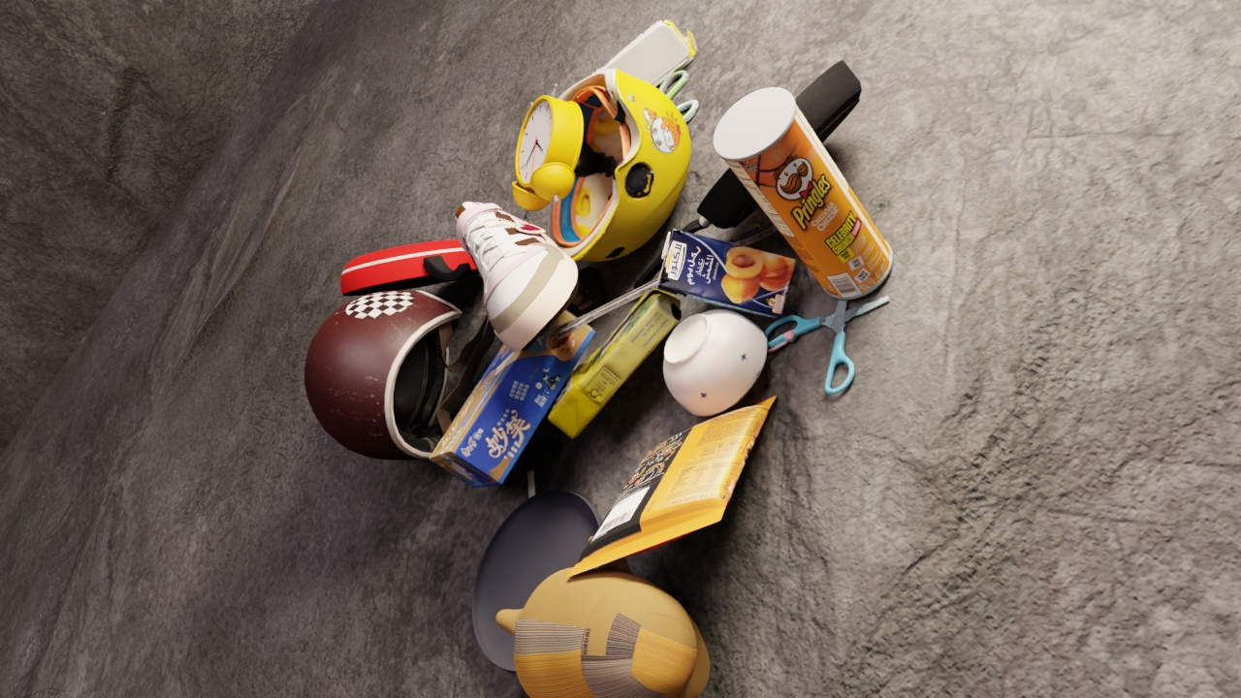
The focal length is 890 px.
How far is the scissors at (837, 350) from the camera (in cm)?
85.7
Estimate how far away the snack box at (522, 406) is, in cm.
102.4
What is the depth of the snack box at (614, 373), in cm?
97.8
